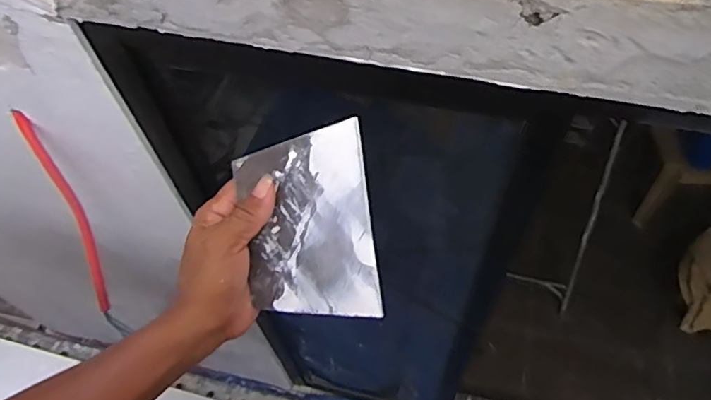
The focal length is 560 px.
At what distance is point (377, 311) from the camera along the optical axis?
435 millimetres

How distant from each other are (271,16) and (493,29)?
0.815 feet

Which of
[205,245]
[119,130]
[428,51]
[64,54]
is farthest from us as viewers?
[119,130]

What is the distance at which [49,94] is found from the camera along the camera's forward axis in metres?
0.96

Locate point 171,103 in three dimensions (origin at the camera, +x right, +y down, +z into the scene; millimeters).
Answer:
(-301, -158, 919)

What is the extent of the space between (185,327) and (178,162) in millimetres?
692

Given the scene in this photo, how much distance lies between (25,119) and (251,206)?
32.17 inches

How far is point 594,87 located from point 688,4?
0.406ft

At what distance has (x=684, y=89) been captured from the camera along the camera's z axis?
57.3 cm

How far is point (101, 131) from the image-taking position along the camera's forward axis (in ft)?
3.46

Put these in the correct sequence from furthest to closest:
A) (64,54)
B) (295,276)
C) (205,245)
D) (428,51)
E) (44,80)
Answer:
(44,80) > (64,54) > (428,51) > (295,276) > (205,245)

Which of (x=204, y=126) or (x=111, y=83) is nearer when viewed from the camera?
(x=111, y=83)

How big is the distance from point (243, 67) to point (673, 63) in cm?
65.7

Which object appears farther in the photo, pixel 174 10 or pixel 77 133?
pixel 77 133

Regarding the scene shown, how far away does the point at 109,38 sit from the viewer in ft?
2.60

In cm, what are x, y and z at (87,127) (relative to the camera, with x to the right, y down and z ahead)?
(-49.9, -13.5, 103.9)

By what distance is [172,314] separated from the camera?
39.8 cm

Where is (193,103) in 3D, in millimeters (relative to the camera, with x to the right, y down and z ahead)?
(-274, -163, 947)

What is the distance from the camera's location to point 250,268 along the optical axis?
434 millimetres

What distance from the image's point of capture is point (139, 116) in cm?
94.2

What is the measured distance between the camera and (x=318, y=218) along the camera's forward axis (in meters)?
0.43

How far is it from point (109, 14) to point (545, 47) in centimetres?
52.3
